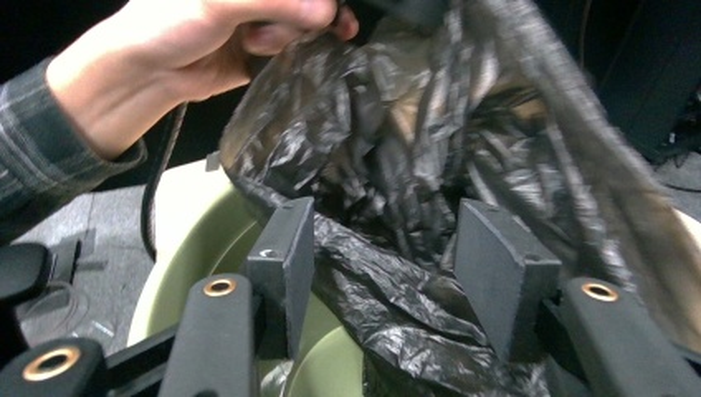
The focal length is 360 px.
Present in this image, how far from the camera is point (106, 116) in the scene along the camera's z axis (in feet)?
0.703

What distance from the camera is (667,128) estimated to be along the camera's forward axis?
1318 mm

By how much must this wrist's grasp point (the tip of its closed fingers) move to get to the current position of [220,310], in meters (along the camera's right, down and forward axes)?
(-0.031, 0.013, -0.051)

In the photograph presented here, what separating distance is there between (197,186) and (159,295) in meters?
0.393

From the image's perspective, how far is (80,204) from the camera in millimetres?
1513

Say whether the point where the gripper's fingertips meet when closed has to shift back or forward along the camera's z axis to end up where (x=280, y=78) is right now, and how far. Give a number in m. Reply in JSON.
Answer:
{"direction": "forward", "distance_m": 0.068}

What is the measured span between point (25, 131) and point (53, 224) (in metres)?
1.594

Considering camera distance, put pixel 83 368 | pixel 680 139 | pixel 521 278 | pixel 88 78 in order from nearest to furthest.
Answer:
1. pixel 83 368
2. pixel 521 278
3. pixel 88 78
4. pixel 680 139

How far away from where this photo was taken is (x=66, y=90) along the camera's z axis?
0.203 metres

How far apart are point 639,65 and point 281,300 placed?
166.8 cm

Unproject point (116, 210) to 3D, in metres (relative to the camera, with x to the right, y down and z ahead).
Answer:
(-0.960, 0.052, 1.469)

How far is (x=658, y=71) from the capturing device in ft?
4.085

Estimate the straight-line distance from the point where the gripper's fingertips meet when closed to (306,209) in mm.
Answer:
26

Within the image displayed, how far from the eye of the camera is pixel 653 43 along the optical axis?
121.5 cm

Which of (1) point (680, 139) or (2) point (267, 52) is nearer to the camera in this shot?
(2) point (267, 52)

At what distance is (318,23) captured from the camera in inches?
7.04

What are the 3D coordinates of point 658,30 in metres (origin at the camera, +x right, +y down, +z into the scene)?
(1.027, -0.558, 1.190)

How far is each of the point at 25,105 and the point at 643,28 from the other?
1639 millimetres

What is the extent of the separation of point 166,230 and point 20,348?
24.1cm

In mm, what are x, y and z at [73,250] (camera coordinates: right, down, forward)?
(-1019, 193, 1315)

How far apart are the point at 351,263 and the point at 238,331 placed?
0.271 ft

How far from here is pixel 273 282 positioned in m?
0.073

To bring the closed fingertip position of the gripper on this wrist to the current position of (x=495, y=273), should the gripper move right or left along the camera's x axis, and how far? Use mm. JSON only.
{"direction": "right", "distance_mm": 24}

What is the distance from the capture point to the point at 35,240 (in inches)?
54.17

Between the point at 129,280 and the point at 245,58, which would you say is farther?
the point at 129,280

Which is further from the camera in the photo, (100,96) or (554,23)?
(554,23)

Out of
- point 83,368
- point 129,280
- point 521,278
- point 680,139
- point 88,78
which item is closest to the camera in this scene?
point 83,368
